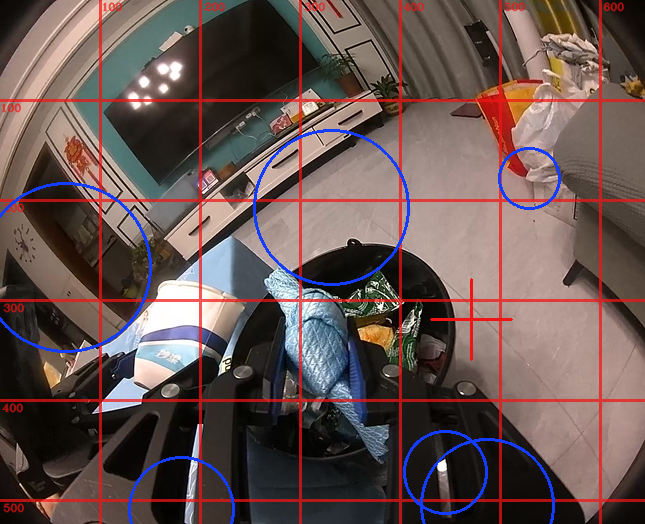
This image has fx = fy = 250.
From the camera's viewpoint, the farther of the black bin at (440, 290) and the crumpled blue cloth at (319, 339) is the black bin.
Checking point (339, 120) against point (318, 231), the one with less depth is point (318, 231).
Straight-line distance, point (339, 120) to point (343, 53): 29.7in.
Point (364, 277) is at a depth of 11.1in.
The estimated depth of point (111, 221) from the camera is 66.2in.
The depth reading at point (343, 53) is 62.2in.
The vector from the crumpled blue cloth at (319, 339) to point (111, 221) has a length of 99.8in.
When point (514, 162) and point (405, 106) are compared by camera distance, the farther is point (405, 106).
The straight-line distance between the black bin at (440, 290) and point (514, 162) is 36.6in.
